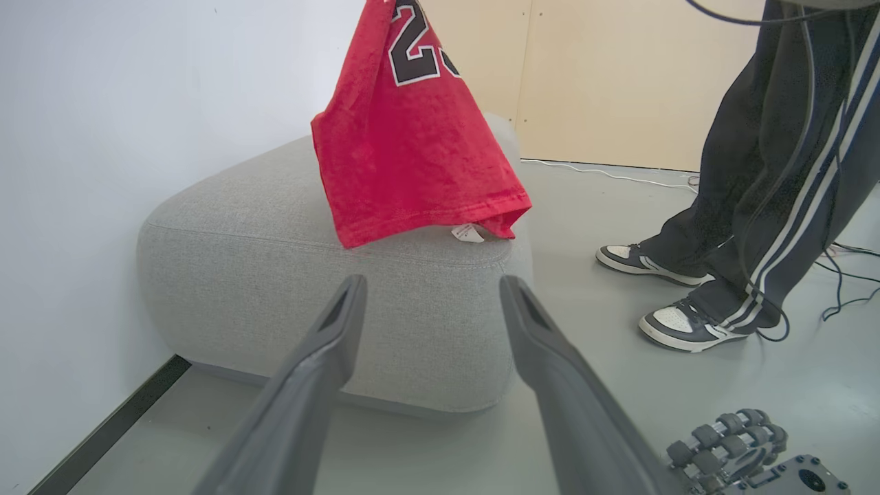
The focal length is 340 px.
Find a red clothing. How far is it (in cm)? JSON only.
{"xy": [416, 172], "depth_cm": 33.0}
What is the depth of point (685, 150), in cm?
193.6
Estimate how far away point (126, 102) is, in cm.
45.4
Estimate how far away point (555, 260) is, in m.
1.049
